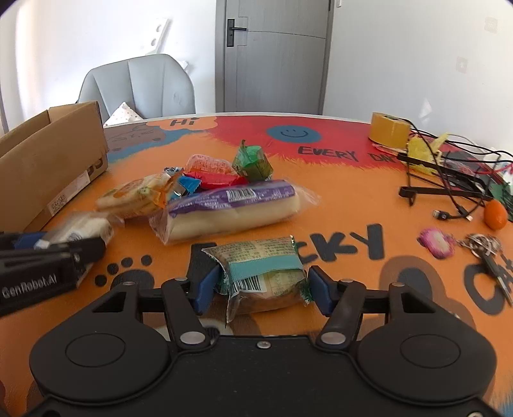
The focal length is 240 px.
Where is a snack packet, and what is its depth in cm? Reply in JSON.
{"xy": [264, 277], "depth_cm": 12.1}
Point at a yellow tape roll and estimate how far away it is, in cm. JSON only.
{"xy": [389, 131], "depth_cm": 36.3}
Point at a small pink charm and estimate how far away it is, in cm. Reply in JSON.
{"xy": [439, 243], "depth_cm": 19.0}
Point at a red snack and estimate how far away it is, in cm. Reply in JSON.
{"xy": [211, 180], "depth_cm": 22.2}
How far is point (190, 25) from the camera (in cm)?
129.2
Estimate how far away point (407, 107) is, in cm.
77.7
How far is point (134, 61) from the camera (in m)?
0.717
